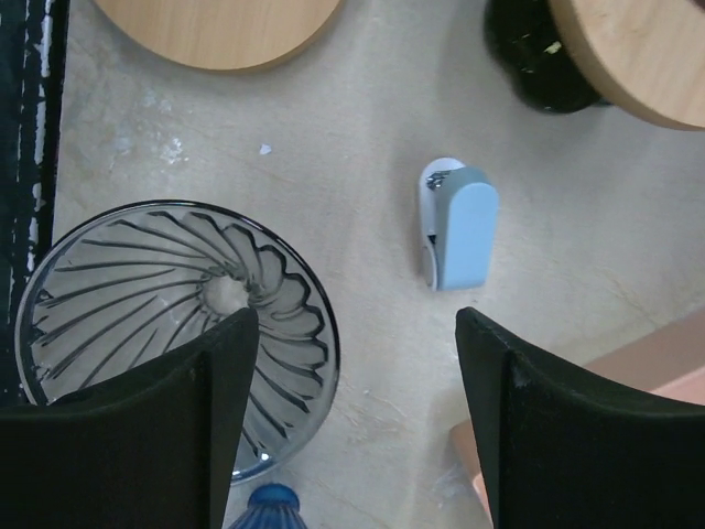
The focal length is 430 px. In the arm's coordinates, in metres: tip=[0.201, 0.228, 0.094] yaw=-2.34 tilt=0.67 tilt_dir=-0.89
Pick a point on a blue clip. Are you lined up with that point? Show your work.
Blue clip: pixel (458, 203)
Where the gripper would land if lowered vertically: (343, 264)
Error right in the image ≈ 0.046 m
Error up in the image ≈ 0.036 m
Image right, in the arm's axes = (cos(yaw), sin(yaw)) = (cos(-2.34), sin(-2.34)) = (-0.696, -0.718)
Image up, in the arm's axes = (-sin(yaw), cos(yaw)) = (0.718, -0.696)
Move = error right × image right + error up × image up = 0.046 × (-0.696, -0.718) + 0.036 × (0.718, -0.696) = (-0.006, -0.058) m
New position = tip + move = (0.201, 0.228) + (-0.006, -0.058) = (0.195, 0.170) m
Distance to move = √((-0.006)² + (-0.058)²) = 0.058 m
Lined up (within 0.02 m)? 0.058 ≥ 0.02, so no
